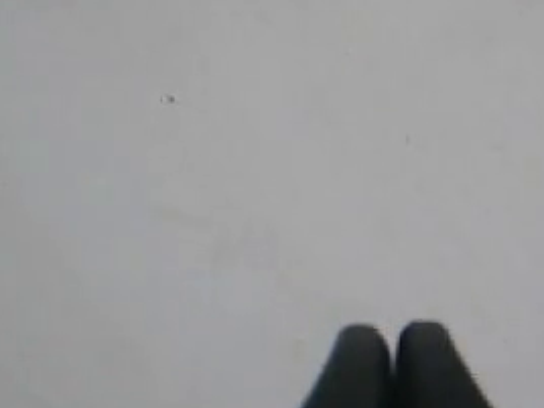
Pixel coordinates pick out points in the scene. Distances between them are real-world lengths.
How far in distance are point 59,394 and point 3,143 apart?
0.262 feet

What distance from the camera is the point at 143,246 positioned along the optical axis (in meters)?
0.301

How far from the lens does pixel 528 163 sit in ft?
1.005

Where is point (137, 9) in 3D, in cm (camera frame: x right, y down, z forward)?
(-3.6, -5.3, 27.6)

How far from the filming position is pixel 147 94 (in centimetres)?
28.5

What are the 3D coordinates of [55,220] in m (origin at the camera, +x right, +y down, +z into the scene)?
(-0.060, 0.004, 0.295)

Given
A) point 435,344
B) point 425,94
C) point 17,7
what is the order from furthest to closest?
1. point 425,94
2. point 17,7
3. point 435,344

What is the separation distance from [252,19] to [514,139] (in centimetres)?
8.9

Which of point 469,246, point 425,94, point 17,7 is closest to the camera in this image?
point 17,7

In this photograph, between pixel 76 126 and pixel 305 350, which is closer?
pixel 76 126

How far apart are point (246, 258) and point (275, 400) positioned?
0.165 ft

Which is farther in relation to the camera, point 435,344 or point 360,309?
point 360,309

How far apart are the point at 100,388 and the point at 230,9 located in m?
0.122

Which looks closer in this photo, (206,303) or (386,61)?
(386,61)

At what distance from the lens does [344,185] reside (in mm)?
302

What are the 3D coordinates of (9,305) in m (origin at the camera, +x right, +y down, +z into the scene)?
(-0.074, 0.028, 0.303)

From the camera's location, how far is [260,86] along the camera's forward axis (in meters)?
0.287

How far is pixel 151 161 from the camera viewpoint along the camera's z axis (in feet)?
0.958

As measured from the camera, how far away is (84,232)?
0.977 ft

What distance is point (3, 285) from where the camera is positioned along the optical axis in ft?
0.987

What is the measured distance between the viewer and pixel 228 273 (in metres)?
0.308

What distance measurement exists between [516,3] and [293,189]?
87mm
